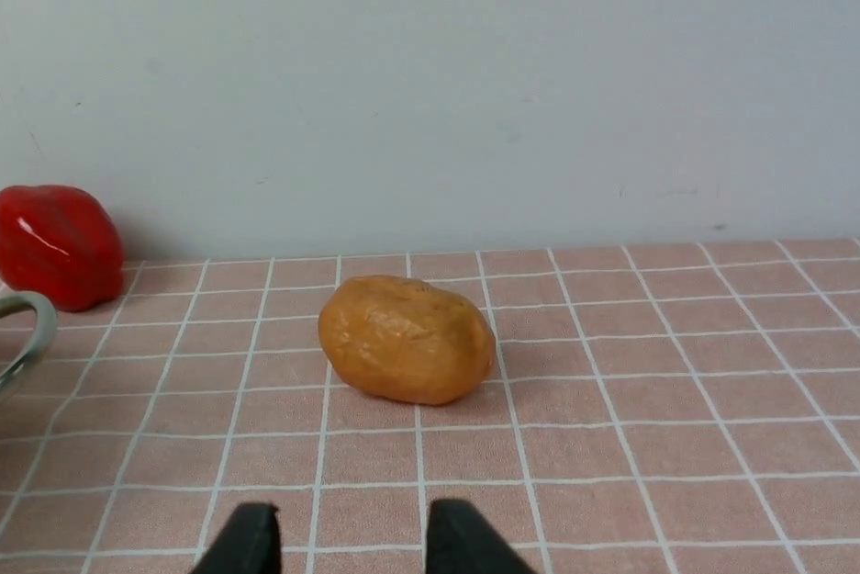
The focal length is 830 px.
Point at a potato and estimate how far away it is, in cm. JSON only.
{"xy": [408, 343], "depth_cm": 39.1}
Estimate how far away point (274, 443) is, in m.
0.405
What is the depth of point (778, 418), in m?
0.388
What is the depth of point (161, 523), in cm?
36.4
